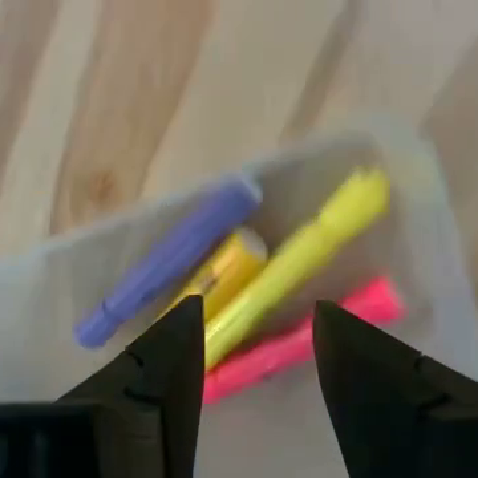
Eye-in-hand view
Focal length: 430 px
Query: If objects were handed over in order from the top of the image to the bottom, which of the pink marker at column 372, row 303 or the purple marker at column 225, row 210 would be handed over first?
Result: The purple marker
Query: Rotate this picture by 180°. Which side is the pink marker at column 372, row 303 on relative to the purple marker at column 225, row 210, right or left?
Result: Left
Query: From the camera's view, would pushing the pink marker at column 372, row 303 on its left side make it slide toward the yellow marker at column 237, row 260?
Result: No
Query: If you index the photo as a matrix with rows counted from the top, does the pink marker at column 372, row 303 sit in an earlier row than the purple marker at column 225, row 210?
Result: No
